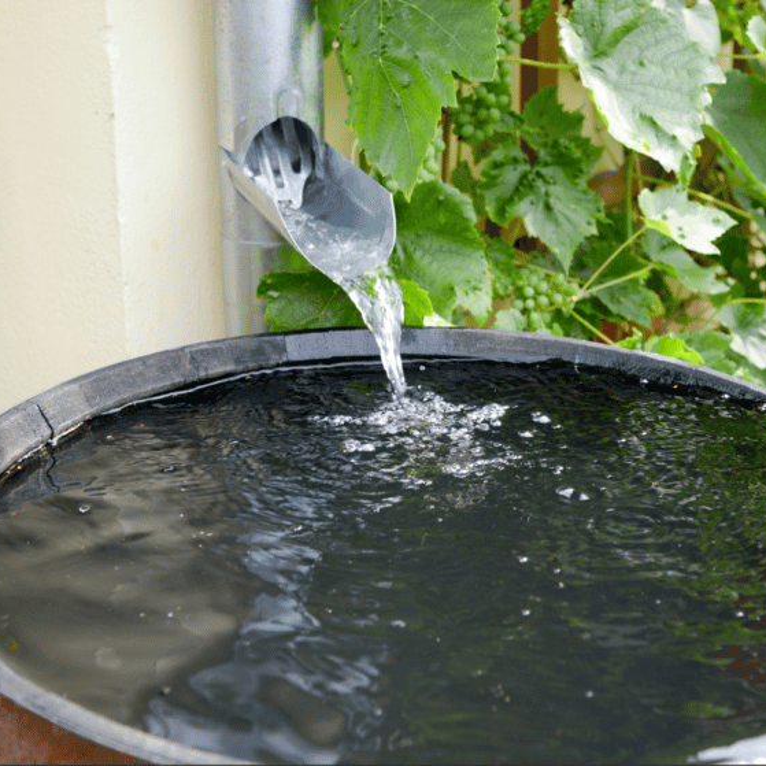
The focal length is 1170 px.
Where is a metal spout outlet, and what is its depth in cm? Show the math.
Pixel: (315, 199)
Endpoints: (251, 140), (384, 261)
Apparent size = sqrt((384 - 251)^2 + (261 - 140)^2) = 180 px
Physical size: about 13.8 cm
Depth = focal length * physical size / apparent size = 1170 * 13.8 / 180 = 89.7 cm
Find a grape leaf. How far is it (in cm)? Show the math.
Pixel: (441, 248)
Endpoints: (417, 185), (476, 315)
Apparent size = sqrt((476 - 417)^2 + (315 - 185)^2) = 143 px
Physical size: about 11.6 cm
Depth = focal length * physical size / apparent size = 1170 * 11.6 / 143 = 94.9 cm
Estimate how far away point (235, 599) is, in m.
0.561
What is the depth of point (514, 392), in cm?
78.7
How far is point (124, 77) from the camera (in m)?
0.826
